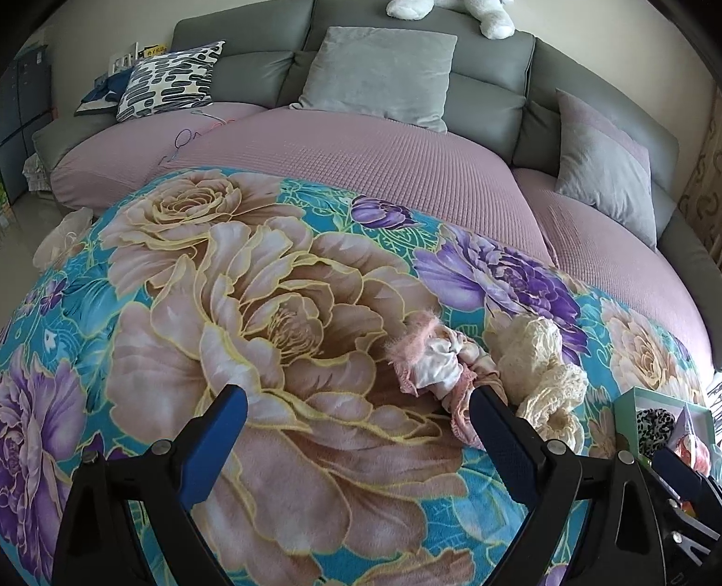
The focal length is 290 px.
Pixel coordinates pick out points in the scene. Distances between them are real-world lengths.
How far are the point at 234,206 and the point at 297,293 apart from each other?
14.7 centimetres

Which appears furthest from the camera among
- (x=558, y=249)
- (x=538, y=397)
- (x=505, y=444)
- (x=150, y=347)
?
(x=558, y=249)

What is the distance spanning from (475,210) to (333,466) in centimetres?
36.7

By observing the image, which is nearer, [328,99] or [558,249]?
[558,249]

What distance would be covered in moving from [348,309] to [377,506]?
0.139m

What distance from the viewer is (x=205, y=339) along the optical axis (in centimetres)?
17.5

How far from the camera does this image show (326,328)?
19.9 cm

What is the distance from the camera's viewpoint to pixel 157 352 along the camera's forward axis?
159mm

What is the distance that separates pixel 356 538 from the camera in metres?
0.112

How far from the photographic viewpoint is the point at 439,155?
0.485m

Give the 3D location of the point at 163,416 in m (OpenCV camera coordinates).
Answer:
(-0.125, 0.076, 0.135)

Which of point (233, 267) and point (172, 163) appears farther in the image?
point (172, 163)

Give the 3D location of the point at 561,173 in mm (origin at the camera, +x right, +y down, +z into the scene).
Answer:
(516, -316, 556)

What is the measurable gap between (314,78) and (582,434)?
34.36 inches

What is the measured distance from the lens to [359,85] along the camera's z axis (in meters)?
0.586

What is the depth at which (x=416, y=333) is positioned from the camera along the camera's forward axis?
6.06 inches

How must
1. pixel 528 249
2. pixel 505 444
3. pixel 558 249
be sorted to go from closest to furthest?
pixel 505 444
pixel 528 249
pixel 558 249

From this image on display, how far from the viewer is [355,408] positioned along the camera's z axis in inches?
6.45

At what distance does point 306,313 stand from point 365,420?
0.087 m

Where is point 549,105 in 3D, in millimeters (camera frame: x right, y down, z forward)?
(606, -620, 621)

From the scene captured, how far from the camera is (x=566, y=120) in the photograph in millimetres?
544

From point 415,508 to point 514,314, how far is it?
189 millimetres

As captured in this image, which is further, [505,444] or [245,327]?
[245,327]
